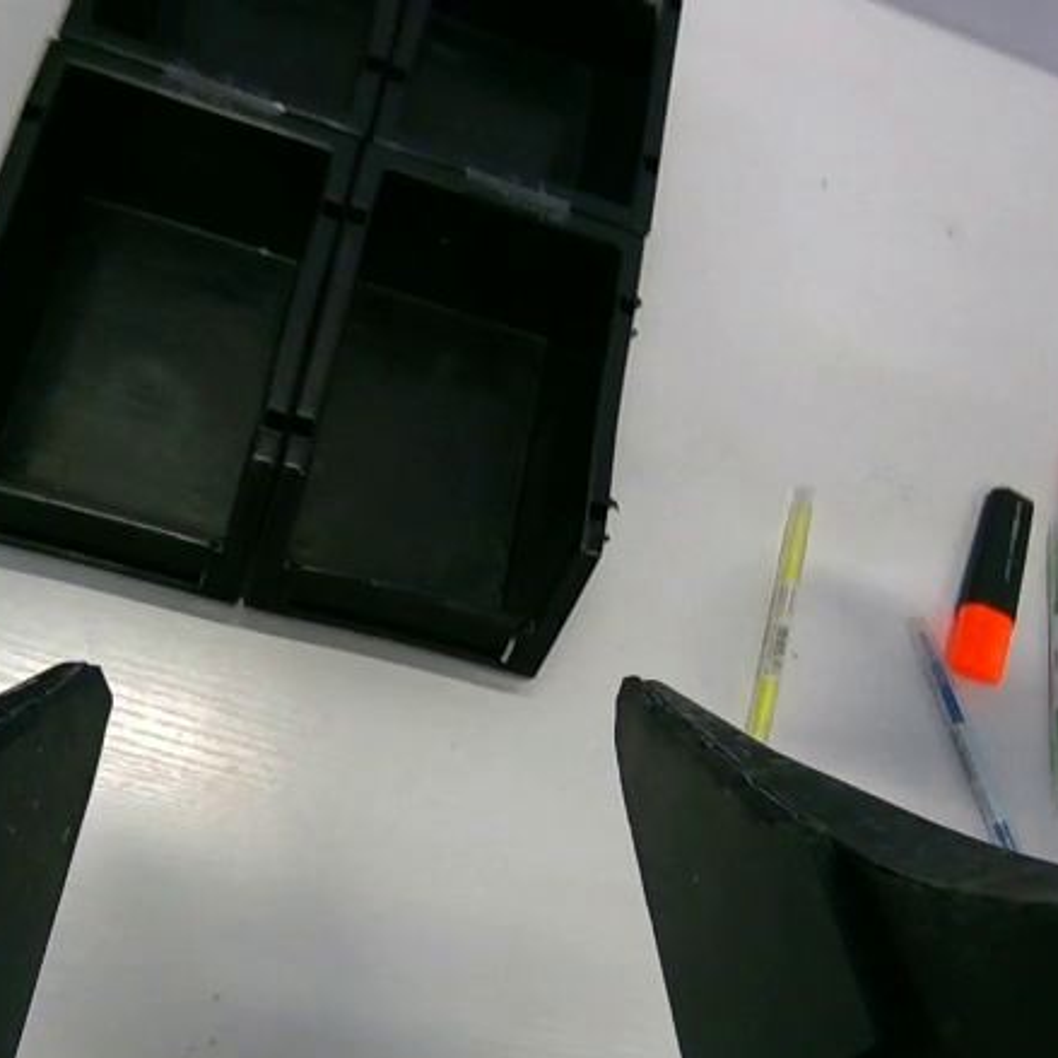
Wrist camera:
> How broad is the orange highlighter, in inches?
about 1.1 in
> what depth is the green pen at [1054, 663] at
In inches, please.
about 18.6 in
